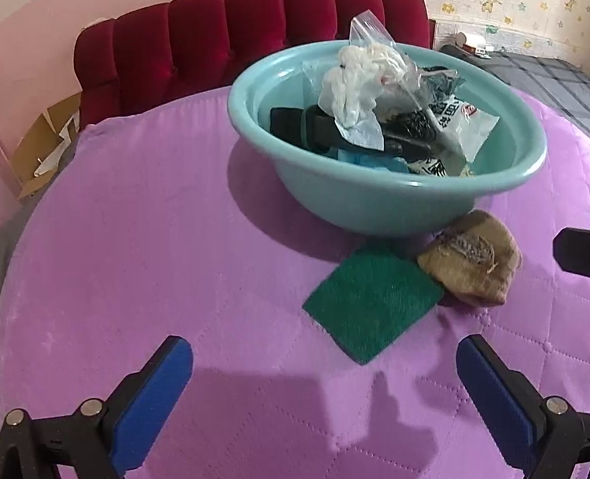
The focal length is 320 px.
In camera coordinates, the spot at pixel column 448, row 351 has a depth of 18.9 centimeters.
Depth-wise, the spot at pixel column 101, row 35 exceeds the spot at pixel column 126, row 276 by 48.9 centimeters.
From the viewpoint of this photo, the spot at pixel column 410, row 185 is 15.3 centimeters away.
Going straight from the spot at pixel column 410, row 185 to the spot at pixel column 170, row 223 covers 20.9 centimeters.
